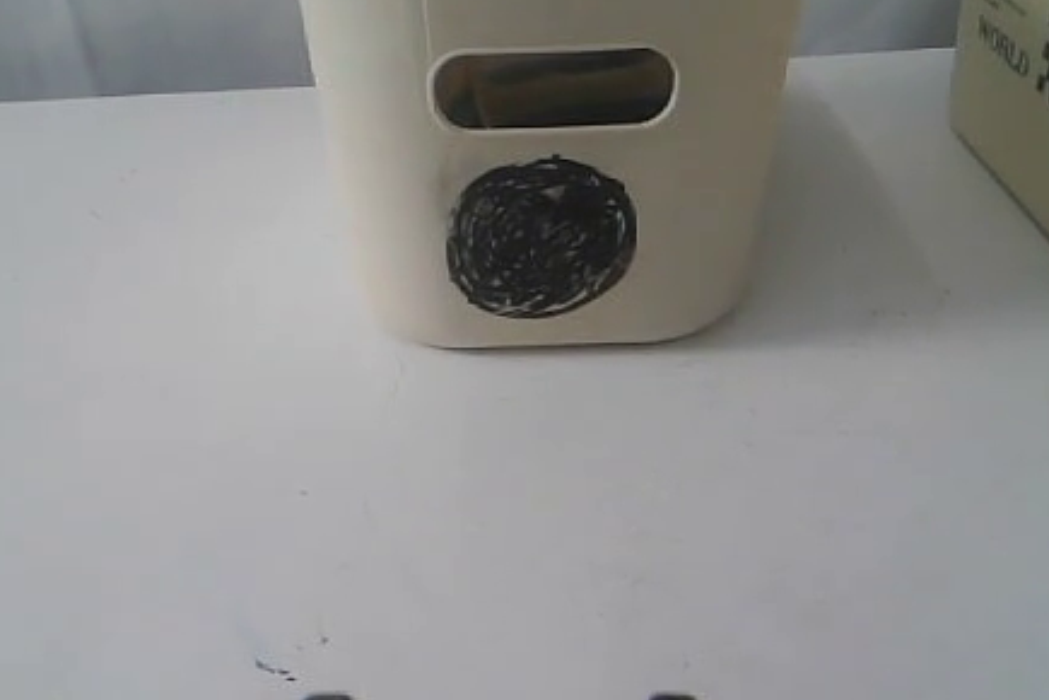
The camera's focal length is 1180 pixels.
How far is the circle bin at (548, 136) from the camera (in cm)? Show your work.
Physical span ≈ 15.4 cm
Edges: (329, 142), (772, 142)
Span in the image = 772 - 329 = 443 px
Distance from the camera = focal length × physical span / span in the image = 1180 × 15.4 / 443 = 41.0 cm
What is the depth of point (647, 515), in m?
0.38
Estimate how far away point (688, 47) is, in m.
0.37
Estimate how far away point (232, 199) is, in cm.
57.2
